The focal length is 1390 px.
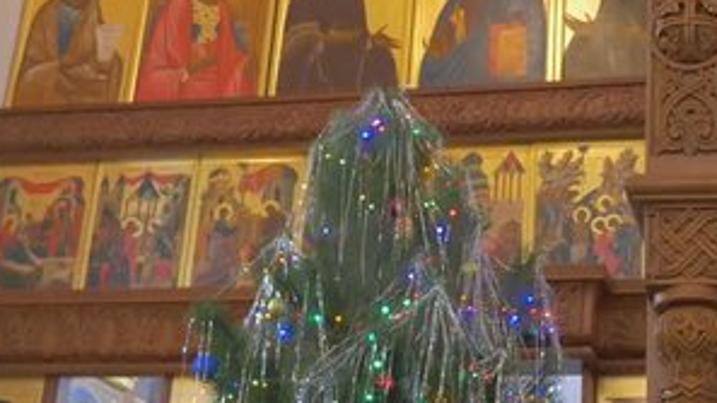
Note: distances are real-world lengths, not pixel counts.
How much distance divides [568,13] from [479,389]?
437cm

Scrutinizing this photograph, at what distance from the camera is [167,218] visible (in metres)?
9.97

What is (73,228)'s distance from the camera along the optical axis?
1018 centimetres

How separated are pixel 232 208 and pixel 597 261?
263 cm

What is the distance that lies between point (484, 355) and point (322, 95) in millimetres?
4093

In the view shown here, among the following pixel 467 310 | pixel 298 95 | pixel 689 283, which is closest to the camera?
pixel 689 283

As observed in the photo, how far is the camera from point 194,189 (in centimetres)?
999

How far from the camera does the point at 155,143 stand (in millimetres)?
10147

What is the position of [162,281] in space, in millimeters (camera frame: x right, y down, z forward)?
(-1328, 542, 9762)

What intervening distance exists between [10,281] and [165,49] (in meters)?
2.02

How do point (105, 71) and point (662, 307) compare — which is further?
point (105, 71)

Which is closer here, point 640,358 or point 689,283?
point 689,283

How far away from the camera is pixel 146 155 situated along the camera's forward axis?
10238mm

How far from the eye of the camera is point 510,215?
29.8 feet

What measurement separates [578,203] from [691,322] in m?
5.86

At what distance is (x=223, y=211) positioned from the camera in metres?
9.86

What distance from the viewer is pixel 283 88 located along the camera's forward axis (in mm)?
10098

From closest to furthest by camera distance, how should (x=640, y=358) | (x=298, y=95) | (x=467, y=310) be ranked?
(x=467, y=310)
(x=640, y=358)
(x=298, y=95)

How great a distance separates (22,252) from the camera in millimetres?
10220

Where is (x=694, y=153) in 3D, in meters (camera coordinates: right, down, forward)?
(0.82, -0.12, 3.36)

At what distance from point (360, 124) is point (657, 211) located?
3.47m

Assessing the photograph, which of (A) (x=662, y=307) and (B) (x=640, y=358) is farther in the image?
(B) (x=640, y=358)

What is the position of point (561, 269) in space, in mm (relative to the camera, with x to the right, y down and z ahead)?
(1246, 418, 8515)
